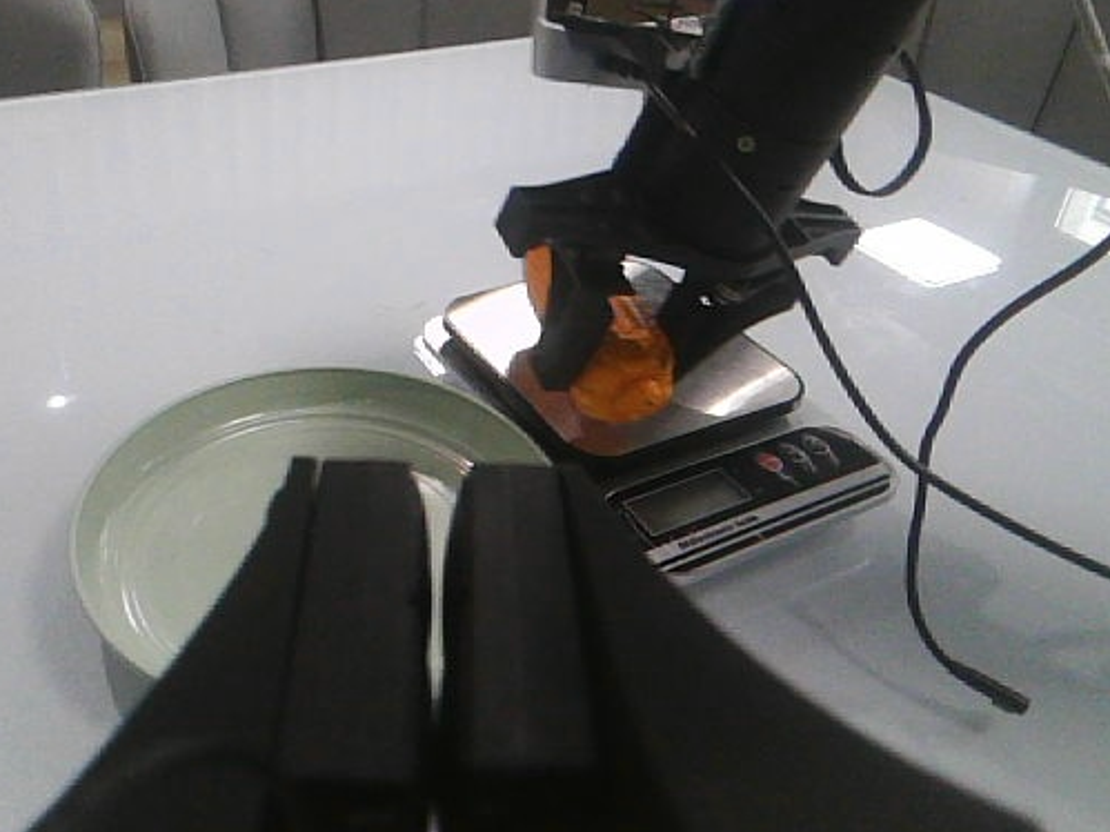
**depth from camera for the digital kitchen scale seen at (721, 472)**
about 481 mm

